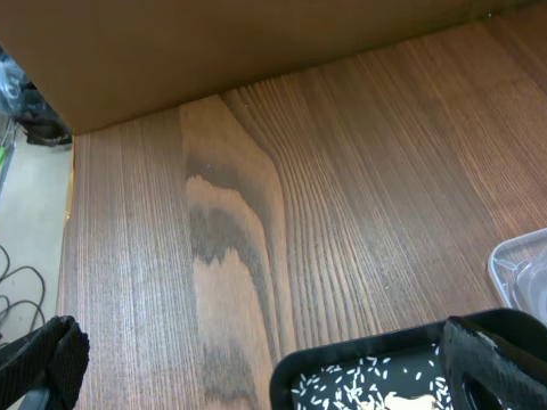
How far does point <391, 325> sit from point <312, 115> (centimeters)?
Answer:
23.3 cm
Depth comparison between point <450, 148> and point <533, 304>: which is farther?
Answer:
Point <450, 148>
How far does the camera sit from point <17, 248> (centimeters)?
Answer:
135.4 cm
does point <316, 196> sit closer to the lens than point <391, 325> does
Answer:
No
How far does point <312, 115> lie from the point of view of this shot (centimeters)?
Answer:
41.3 cm
